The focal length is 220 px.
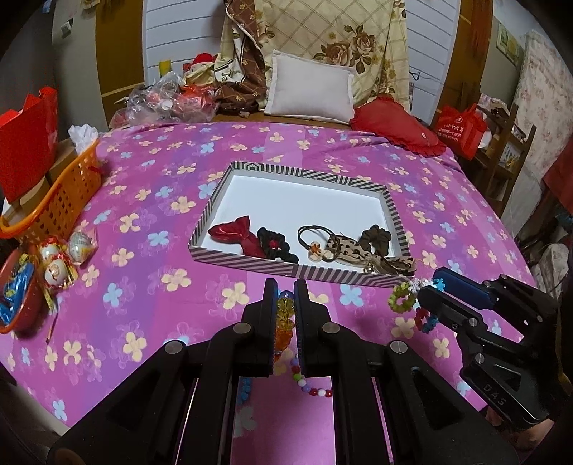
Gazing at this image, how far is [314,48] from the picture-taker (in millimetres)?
771

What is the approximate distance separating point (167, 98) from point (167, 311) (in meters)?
0.888

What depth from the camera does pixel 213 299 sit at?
10.62 inches

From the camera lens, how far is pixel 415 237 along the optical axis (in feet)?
1.255

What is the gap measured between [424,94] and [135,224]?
156.1cm

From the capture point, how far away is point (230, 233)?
0.316 metres

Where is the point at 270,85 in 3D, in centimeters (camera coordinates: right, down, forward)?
(-5.9, -66.3, 82.4)

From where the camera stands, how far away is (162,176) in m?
0.438

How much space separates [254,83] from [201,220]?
0.788m

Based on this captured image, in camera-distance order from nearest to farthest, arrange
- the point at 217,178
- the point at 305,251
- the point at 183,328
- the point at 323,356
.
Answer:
the point at 323,356
the point at 183,328
the point at 305,251
the point at 217,178

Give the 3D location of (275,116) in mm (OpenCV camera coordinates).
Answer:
(-31, -494, 837)

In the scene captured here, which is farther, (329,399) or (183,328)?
(183,328)

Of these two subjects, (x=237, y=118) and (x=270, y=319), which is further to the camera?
(x=237, y=118)

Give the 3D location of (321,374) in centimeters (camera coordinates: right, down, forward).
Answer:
(1.4, 5.0, 6.6)

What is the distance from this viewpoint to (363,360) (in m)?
0.061

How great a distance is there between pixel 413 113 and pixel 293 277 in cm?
136.9

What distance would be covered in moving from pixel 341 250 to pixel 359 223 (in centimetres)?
9.7

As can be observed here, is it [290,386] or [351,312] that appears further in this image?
[351,312]

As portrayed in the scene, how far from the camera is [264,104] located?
2.723ft

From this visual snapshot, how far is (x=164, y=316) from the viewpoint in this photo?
243mm

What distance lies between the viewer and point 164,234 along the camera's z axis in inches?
13.05

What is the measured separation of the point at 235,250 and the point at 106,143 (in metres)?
0.633

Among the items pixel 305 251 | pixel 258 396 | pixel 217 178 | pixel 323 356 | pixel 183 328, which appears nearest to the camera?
pixel 323 356
